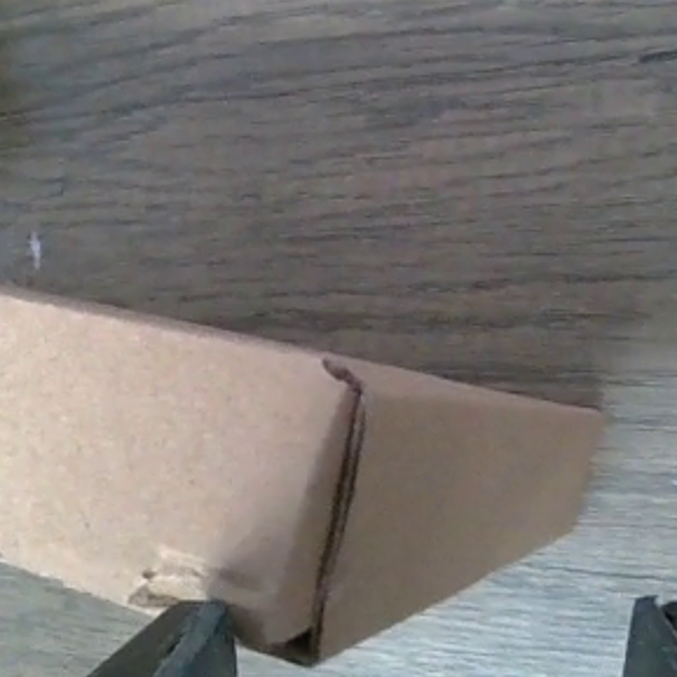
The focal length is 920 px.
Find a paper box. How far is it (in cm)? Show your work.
Location: (141, 460)
Edge pixels: (80, 588), (137, 318)
Apparent span = √((137 − 80)² + (588 − 318)²) = 276 px
Real span ≈ 3.1 cm
Depth = focal length × real span ÷ apparent span = 920 × 3.1 ÷ 276 = 10.3 cm
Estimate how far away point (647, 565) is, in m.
0.21
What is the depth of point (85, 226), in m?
0.28
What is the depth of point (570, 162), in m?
0.22
